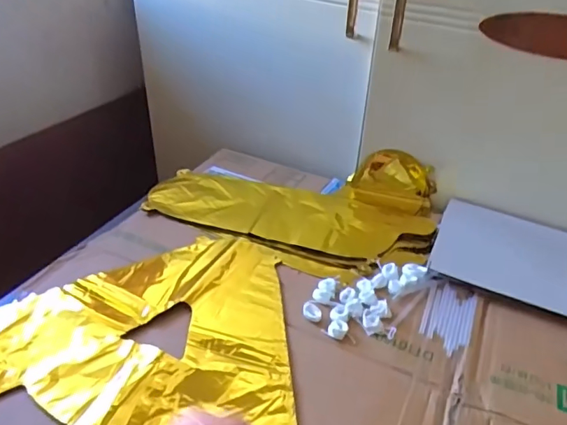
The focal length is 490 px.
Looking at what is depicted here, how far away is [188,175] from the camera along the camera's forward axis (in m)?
0.799

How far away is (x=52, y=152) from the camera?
3.643 feet

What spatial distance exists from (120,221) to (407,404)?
0.462 meters

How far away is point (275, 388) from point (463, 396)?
0.609ft

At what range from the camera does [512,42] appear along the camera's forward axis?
1.999 ft

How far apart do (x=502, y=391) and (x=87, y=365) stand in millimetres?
412

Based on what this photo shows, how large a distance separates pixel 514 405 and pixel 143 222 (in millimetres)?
511

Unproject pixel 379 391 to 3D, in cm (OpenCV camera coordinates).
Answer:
(9.5, 17.6, 47.3)

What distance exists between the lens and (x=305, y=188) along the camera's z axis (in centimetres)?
79.6

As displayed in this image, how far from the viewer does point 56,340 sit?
1.653 feet

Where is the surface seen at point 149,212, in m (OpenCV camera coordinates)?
(-0.191, 0.000, 0.705)

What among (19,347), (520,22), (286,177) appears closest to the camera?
(19,347)

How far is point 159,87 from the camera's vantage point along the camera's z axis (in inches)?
38.37

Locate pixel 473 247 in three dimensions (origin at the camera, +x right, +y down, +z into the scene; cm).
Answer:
(26.3, 4.9, 65.8)

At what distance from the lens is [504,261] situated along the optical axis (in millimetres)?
643

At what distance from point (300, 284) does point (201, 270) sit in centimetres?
12.1

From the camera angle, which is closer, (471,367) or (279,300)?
(471,367)

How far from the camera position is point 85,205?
122.8 centimetres

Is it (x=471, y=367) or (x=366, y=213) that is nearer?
(x=471, y=367)

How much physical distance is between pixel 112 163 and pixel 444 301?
0.960 meters

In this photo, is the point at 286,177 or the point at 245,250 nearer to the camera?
the point at 245,250

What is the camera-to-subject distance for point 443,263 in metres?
0.625

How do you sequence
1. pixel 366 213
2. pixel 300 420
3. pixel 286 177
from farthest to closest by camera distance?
pixel 286 177, pixel 366 213, pixel 300 420
